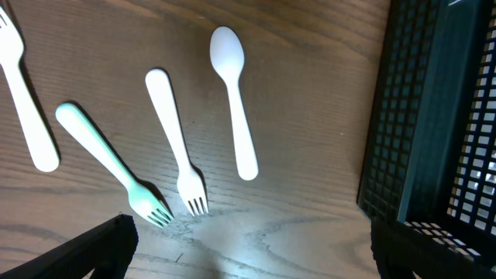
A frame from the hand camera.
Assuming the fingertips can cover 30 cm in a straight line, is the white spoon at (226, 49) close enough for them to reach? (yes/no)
yes
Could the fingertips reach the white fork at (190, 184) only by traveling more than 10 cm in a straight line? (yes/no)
yes
